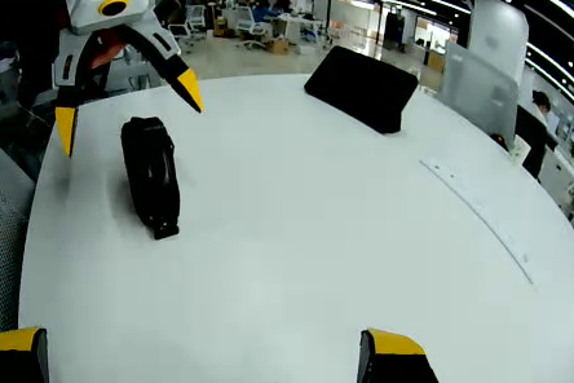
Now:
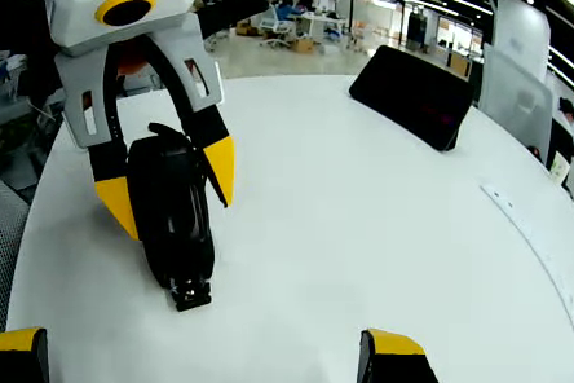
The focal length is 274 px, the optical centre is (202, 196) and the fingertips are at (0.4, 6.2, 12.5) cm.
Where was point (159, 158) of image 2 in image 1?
[143, 131]
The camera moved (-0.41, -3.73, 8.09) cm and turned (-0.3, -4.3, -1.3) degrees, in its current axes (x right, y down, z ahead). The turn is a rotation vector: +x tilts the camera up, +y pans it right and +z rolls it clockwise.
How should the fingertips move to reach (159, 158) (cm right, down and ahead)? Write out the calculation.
Match in image 1: (143, 131)
Lens distortion: small
Without the rotation = (143, 131) rotated by (0.3, 4.3, 1.3) degrees = (166, 129)
Disparity in y = 129 - 158 = -29 px
Pixels from centre = 129 - 196 = -67 px
Depth = (focal length * move down - pixels from centre * move ahead) / disparity = (274 * (-3.73) - (-67) * 8.09) / (-29) = (-1022.02 - (-542.03)) / (-29) = -479.99 / (-29) = 16.6 cm
Right of the camera = (x - centre x) * depth / focal length = (159 - 202) * 16.6 / 274 = -2.6 cm
Down from the camera = (y - centre y) * depth / focal length = (158 - 196) * 16.6 / 274 = -2.3 cm
From the fingertips = (right, down, depth) - fingertips = (-2.6, -2.3, 16.6) - (0.4, 6.2, 12.5) = (-3.0, -8.5, 4.1) cm
Between the fingers? no
